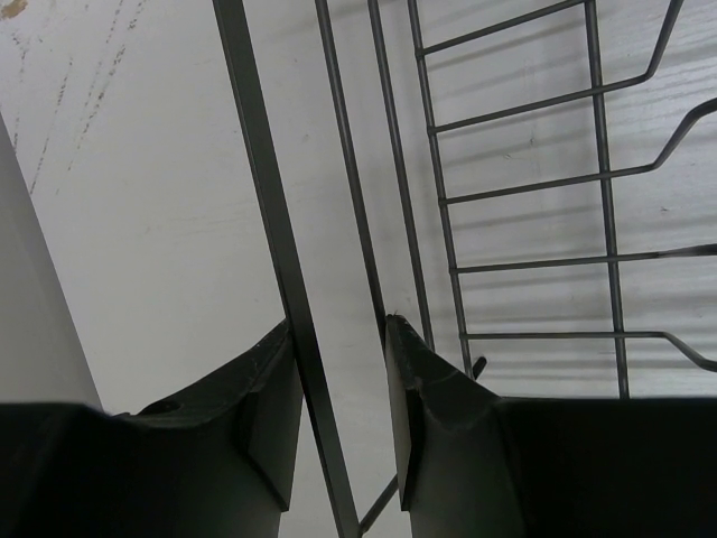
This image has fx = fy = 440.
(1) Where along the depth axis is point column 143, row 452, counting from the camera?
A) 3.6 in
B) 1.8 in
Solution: B
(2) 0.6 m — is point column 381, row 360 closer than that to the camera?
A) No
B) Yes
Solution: B
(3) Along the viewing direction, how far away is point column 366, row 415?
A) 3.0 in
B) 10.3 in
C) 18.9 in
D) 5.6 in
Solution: B
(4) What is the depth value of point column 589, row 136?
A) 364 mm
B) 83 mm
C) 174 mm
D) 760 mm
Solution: C
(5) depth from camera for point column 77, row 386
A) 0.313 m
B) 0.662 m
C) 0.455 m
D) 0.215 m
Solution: C
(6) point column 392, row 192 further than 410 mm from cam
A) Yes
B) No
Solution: B
